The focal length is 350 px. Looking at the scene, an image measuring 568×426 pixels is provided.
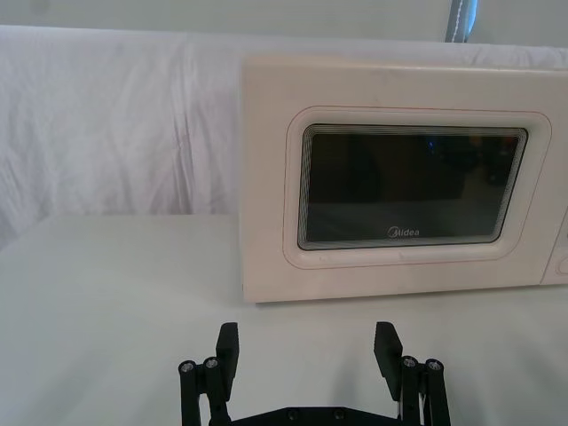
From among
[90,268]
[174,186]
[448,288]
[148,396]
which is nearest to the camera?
[148,396]

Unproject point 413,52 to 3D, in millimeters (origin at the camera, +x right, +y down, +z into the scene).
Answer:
(224, -284, 618)

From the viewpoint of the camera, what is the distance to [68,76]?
1.911ft

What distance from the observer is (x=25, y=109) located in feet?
1.950

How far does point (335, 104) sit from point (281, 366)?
232 millimetres

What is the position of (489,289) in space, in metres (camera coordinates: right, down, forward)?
(0.243, 0.092, 0.418)

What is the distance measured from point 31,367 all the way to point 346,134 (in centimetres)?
34.3

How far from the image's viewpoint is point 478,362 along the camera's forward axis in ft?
1.044

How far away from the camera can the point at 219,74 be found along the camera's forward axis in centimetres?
60.7

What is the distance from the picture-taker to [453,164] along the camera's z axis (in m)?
0.346

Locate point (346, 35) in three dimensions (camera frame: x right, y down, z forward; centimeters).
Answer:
(13.5, -40.2, 78.9)

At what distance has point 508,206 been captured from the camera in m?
0.375

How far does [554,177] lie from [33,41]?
0.752 metres

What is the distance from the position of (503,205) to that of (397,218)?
0.122 metres

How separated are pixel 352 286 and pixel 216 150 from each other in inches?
15.67

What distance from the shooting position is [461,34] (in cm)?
80.9

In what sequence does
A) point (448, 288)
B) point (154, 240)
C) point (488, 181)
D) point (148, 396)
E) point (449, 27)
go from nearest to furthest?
1. point (148, 396)
2. point (488, 181)
3. point (448, 288)
4. point (154, 240)
5. point (449, 27)

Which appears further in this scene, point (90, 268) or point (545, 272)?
point (90, 268)

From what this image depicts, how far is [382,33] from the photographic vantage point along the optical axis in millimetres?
796

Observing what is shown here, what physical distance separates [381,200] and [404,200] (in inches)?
0.98

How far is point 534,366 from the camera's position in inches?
12.40

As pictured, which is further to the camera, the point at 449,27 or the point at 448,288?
the point at 449,27

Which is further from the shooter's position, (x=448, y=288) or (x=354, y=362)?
(x=448, y=288)
